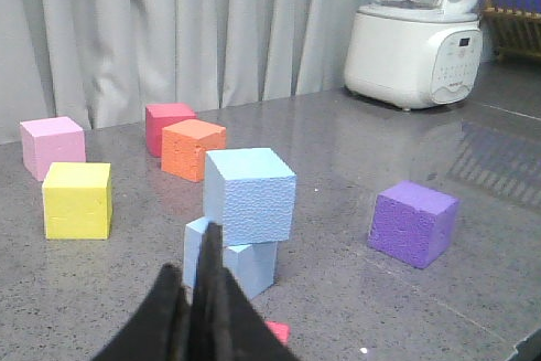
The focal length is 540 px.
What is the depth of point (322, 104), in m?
1.050
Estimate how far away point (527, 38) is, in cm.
142.3
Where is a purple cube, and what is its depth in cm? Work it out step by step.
Pixel: (413, 216)
Edges: (375, 211), (451, 237)
Size in pixels = √((451 - 375)² + (237 - 211)²) = 80 px
Physical size ≈ 8.1 cm
Distance from the camera = focal length · physical size / size in pixels = 540 · 8.1 / 80 = 54.7 cm
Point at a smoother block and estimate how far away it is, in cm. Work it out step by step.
Pixel: (75, 187)
Edges: (77, 162), (77, 237)
Size in pixels = 237 - 162 = 75 px
Physical size ≈ 7.9 cm
Distance from the camera = focal length · physical size / size in pixels = 540 · 7.9 / 75 = 56.9 cm
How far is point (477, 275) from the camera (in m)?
0.524
